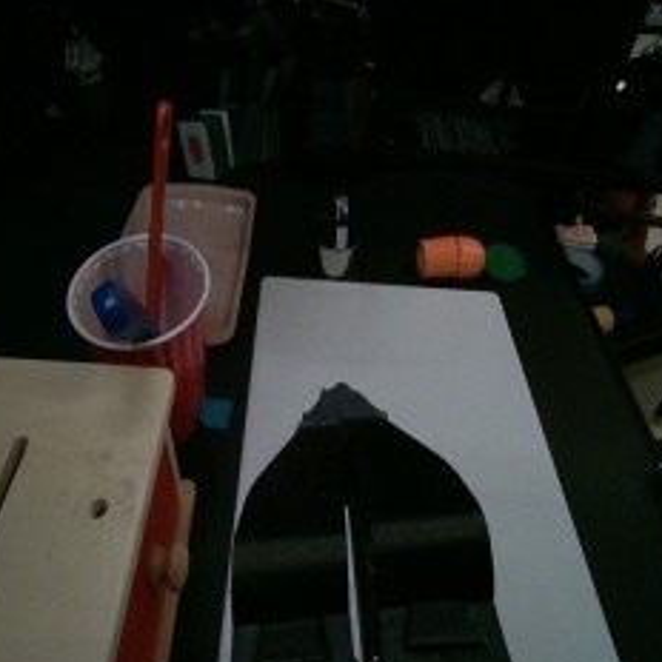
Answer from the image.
In terms of distance from the camera, does point (x=535, y=429) exceed point (x=492, y=184)? Answer: no
Which of point (x=543, y=483) and point (x=580, y=343) is at the front, depth-wise? Answer: point (x=543, y=483)
If I'm looking through this camera, how far away is point (x=423, y=315) in mm? Roughly is fine. Number only. Answer: 464
Is point (x=409, y=403) less than 900 mm out from the lens? Answer: yes
Say the depth of point (x=440, y=212). I need it in mm. Roughly is fine. Number only. Answer: 589
